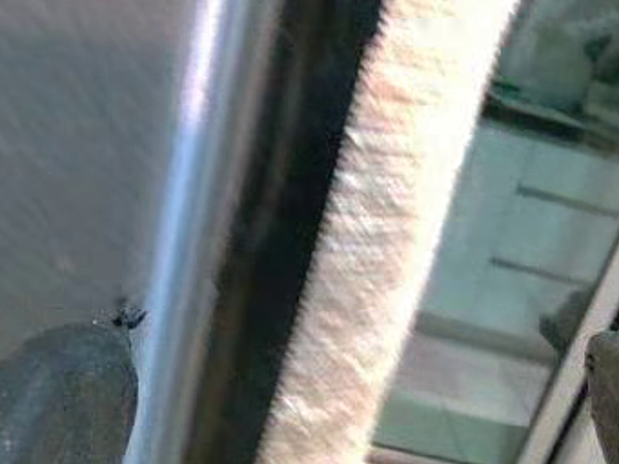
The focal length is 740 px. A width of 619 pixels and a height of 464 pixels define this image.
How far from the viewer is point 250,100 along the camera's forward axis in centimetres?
10.7

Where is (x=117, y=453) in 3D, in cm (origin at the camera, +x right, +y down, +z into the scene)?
(-2.4, 2.8, 9.3)

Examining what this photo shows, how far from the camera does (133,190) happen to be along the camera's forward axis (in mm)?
107

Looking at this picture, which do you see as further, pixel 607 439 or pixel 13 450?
pixel 607 439

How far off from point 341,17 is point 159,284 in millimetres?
48

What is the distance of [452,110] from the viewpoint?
0.111m

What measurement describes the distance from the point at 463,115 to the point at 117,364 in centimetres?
6.1

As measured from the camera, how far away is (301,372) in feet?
0.395

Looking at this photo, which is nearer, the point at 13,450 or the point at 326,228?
the point at 13,450

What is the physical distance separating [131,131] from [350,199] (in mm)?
32

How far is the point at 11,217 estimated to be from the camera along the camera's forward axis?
4.10 inches

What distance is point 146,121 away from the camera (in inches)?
4.16

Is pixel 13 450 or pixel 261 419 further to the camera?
pixel 261 419

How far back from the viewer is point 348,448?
0.132 metres

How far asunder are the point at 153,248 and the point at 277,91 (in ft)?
0.098

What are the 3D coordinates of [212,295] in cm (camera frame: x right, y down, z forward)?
(-1.5, 1.0, 11.7)

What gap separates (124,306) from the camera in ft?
0.377

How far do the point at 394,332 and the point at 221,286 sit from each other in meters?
0.031

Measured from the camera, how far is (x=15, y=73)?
0.100 m

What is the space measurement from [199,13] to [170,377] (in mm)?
58

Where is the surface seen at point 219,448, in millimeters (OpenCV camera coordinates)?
(-16, 38, 127)
